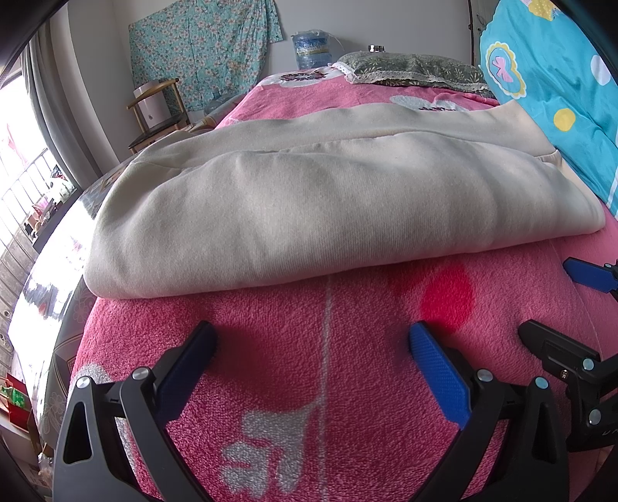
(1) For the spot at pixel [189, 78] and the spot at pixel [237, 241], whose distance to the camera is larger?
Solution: spot at pixel [189, 78]
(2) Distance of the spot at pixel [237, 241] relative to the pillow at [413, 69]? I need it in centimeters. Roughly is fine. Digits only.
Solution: 62
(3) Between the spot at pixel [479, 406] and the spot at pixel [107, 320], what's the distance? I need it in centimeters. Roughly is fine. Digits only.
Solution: 20
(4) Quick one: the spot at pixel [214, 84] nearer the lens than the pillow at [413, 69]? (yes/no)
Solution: no
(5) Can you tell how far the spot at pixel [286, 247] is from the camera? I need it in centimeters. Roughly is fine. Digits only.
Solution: 10
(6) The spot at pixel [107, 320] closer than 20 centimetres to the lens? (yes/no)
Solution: yes
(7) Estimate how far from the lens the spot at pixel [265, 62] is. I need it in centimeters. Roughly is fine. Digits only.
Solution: 152
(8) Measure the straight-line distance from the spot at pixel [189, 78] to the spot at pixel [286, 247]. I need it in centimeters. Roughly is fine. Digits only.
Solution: 274
